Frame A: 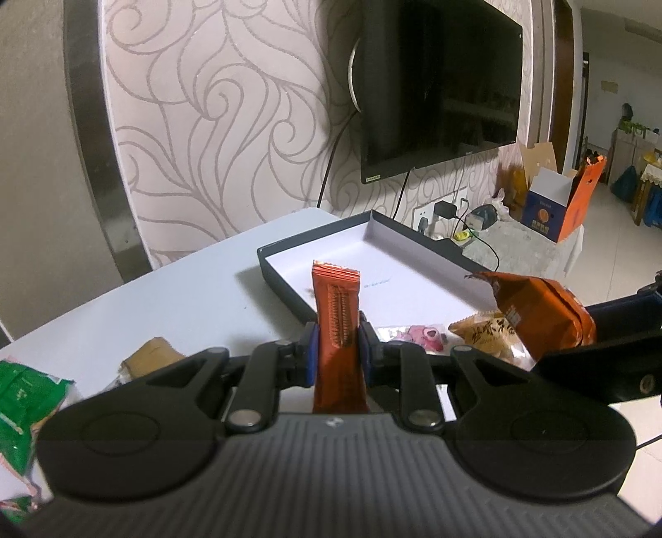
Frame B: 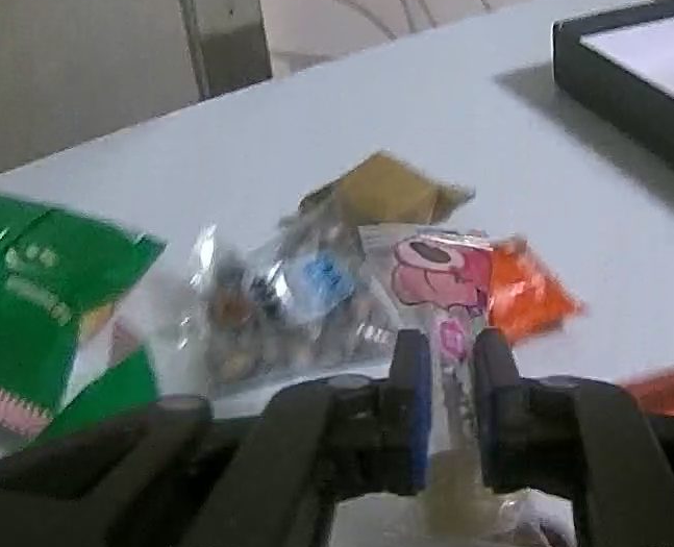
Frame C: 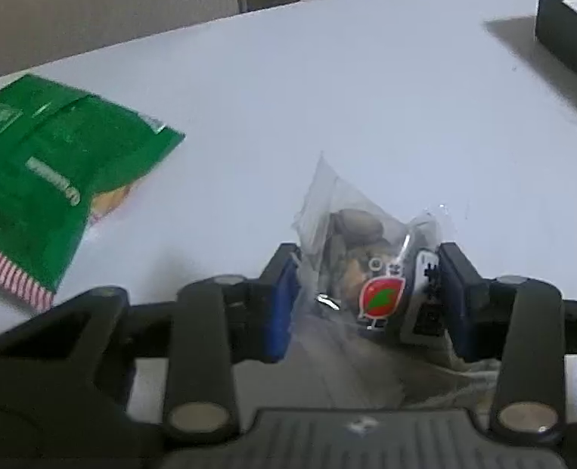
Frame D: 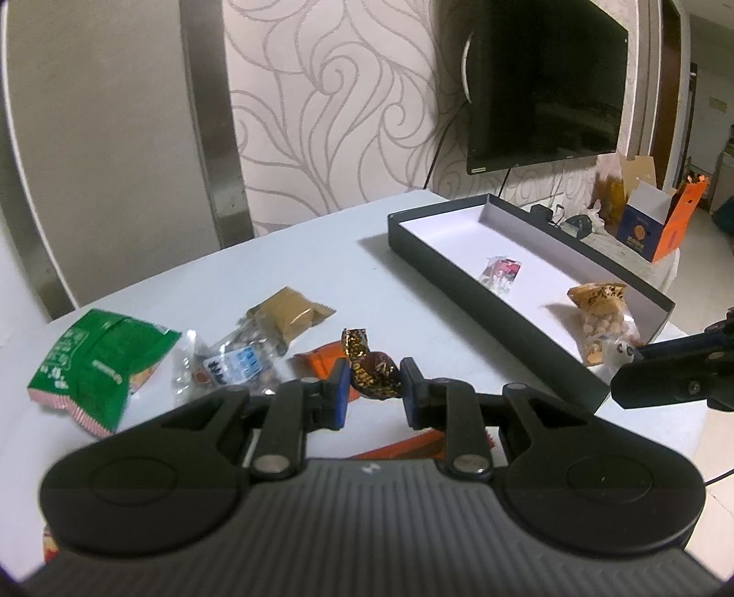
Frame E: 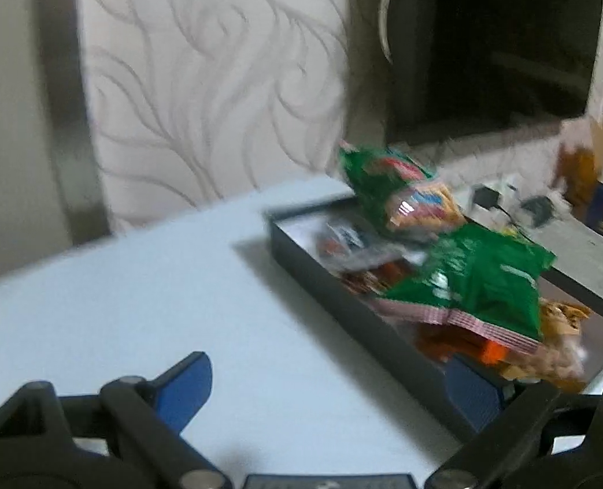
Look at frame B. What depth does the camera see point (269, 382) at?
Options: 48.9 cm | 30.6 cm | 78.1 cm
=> 30.6 cm
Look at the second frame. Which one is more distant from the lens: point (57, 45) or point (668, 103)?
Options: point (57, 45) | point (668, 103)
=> point (57, 45)
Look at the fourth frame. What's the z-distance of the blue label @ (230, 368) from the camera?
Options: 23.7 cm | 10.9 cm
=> 23.7 cm
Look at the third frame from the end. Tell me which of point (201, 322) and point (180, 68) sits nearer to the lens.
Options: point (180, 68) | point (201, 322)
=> point (201, 322)
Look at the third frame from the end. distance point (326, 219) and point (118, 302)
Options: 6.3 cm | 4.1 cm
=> 6.3 cm
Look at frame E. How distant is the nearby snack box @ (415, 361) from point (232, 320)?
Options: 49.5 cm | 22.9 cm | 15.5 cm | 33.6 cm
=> 15.5 cm
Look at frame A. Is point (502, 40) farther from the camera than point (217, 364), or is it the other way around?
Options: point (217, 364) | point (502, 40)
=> point (502, 40)
